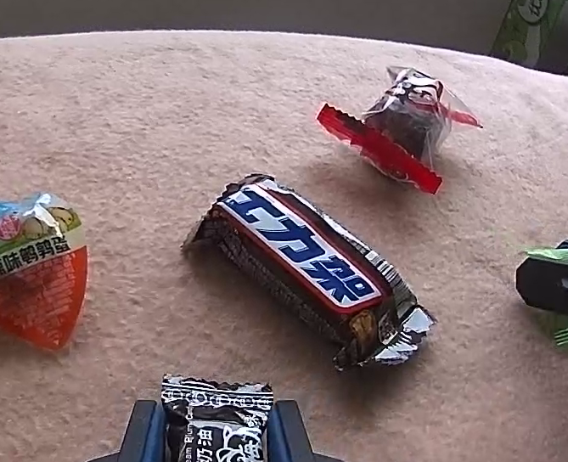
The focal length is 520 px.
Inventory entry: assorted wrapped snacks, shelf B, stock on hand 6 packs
1. Can you tell if the dark chocolate bar located at (307,270) is more than 8.2cm away from the camera? Return a boolean.
true
2. Check which of the point at (253,88) and the napped pink blanket located at (57,100) is farther from the camera. Use a full sentence.
Looking at the point at (253,88) and the napped pink blanket located at (57,100), the one further back is the point at (253,88).
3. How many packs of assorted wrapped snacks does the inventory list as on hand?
6 packs
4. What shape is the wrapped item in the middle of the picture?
It is a roughly rectangular bar with crimped ends.
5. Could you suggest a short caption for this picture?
Wrapped snacks scattered on a fuzzy pink cloth
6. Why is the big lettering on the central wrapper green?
The big lettering on that wrapper is actually blue, on a white panel.
